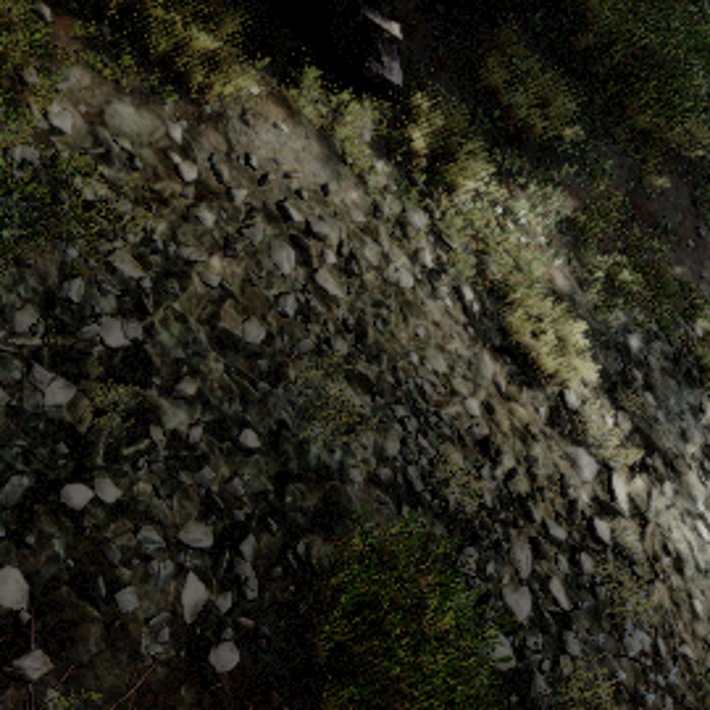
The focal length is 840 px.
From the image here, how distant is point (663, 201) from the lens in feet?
27.3

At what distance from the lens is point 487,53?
7.26 meters

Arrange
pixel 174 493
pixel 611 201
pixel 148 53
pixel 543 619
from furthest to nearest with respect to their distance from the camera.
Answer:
1. pixel 611 201
2. pixel 543 619
3. pixel 148 53
4. pixel 174 493

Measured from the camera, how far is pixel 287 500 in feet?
12.9

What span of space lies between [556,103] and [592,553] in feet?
13.4

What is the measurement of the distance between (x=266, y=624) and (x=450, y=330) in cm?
249

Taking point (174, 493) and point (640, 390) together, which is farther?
point (640, 390)

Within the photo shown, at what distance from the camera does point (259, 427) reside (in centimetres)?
399

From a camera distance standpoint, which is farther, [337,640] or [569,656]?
[569,656]

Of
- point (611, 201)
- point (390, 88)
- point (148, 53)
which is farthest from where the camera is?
point (611, 201)

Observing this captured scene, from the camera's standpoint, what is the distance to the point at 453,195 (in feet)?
20.5

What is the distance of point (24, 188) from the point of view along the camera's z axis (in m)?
3.55

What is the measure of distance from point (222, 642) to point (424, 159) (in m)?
3.77

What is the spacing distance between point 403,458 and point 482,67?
14.6 ft

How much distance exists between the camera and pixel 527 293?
252 inches

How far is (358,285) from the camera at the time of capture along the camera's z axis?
501cm

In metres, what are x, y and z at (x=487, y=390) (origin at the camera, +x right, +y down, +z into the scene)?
(0.82, 0.20, 5.47)

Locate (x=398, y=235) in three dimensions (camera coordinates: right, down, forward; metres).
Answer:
(0.27, -0.80, 5.49)

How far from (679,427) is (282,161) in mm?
4076

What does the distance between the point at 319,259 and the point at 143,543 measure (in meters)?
2.11

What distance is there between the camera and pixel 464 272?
5.84m

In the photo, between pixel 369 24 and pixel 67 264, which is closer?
pixel 67 264

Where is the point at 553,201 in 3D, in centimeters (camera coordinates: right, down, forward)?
(169, -136, 737)
